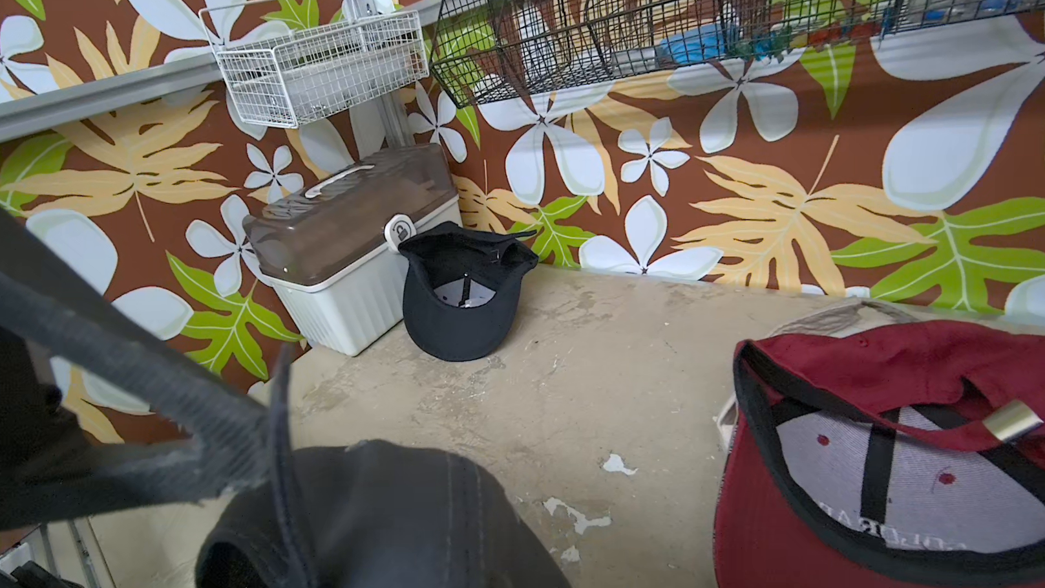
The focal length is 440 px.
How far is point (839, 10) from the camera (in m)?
0.419
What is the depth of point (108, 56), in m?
0.534
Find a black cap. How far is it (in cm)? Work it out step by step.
Location: (465, 267)
Opposite edges: (447, 360), (473, 230)
Apparent span = sqrt((473 - 447)^2 + (360 - 230)^2) = 133 px
Actual span ≈ 21.1 cm
Depth = focal length * actual span / apparent span = 440 * 21.1 / 133 = 69.8 cm
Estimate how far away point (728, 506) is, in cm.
27.8
